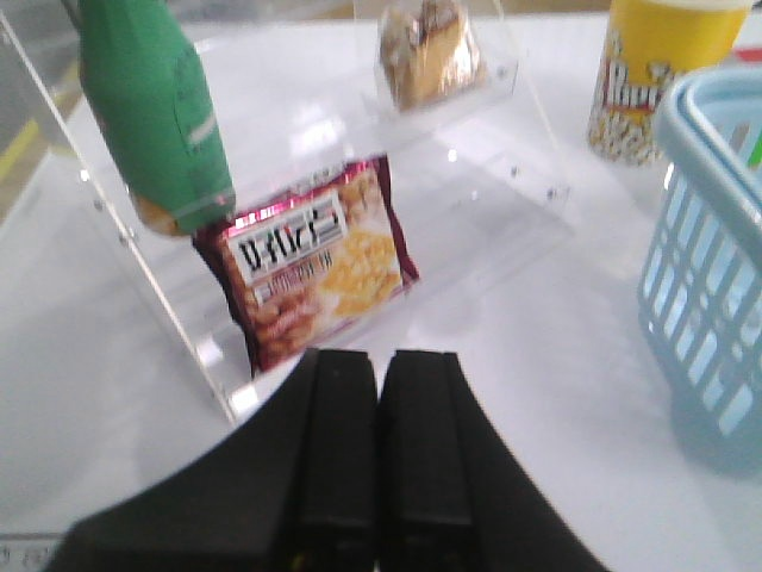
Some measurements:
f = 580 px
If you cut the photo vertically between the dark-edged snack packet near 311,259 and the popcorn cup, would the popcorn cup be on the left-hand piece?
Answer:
no
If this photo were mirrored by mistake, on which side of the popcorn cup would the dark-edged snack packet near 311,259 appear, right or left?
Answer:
right
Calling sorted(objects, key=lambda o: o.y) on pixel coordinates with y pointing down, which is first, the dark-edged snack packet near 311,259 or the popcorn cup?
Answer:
the popcorn cup
